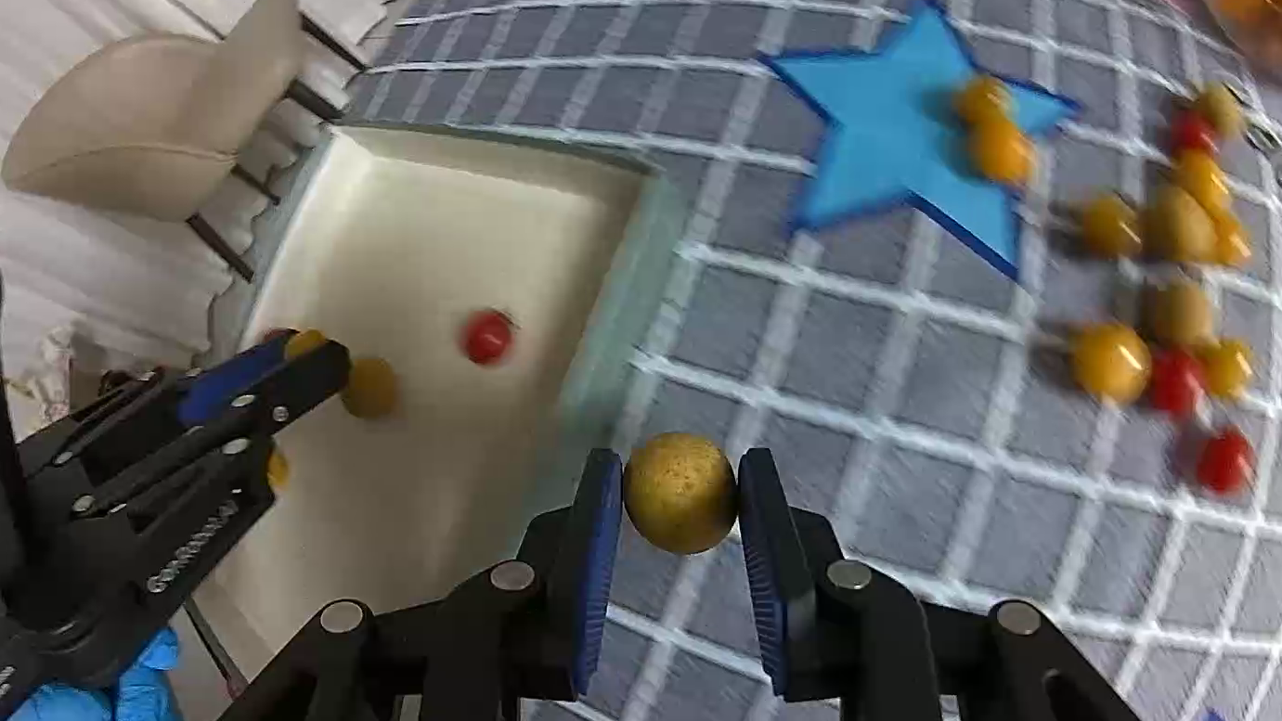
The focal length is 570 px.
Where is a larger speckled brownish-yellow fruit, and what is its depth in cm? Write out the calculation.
Pixel: (678, 480)
Opposite edges: (680, 433), (680, 554)
Span in the image = 554 − 433 = 121 px
True span ≈ 2.6 cm
Depth = focal length × true span / span in the image = 570 × 2.6 / 121 = 12.2 cm
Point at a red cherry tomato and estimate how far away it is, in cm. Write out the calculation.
Pixel: (486, 338)
Opposite edges: (474, 363), (500, 311)
Span in the image = √((500 − 474)² + (363 − 311)²) = 58 px
True span ≈ 2.1 cm
Depth = focal length × true span / span in the image = 570 × 2.1 / 58 = 20.6 cm
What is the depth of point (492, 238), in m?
0.231
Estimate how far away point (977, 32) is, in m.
0.192
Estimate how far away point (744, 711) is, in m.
0.152
